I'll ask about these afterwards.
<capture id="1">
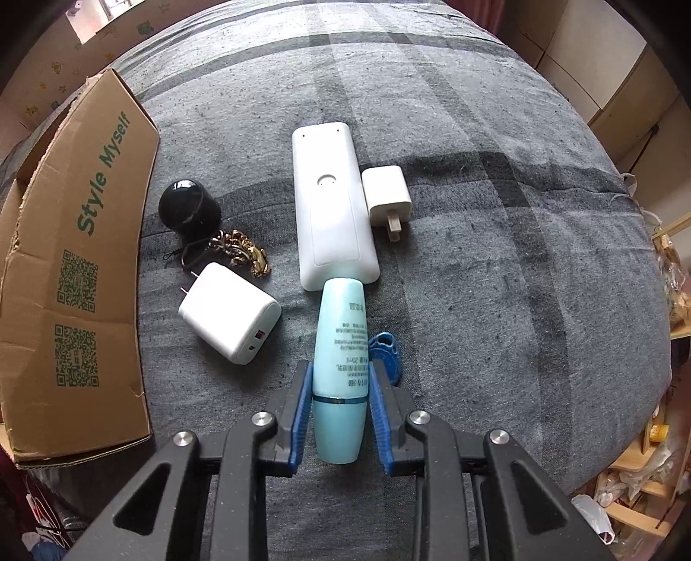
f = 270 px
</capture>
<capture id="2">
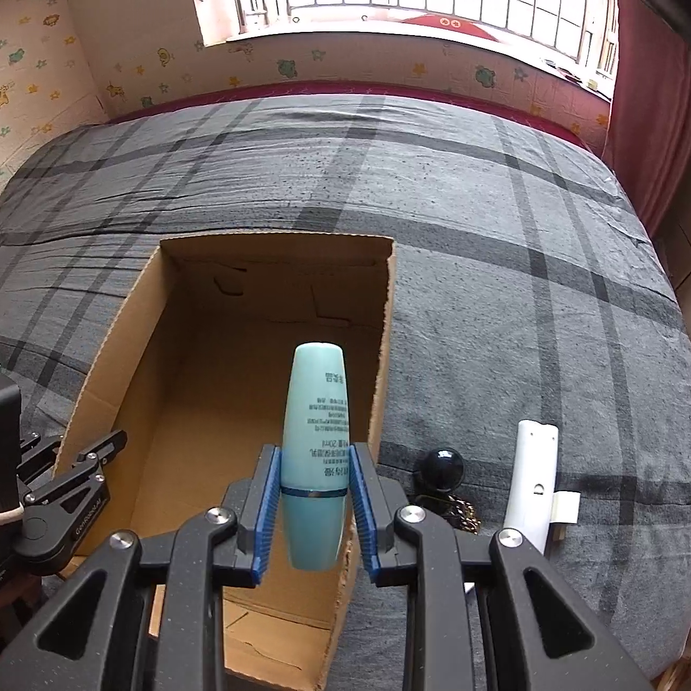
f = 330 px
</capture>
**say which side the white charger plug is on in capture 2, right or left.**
right

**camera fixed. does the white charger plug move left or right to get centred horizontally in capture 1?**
right

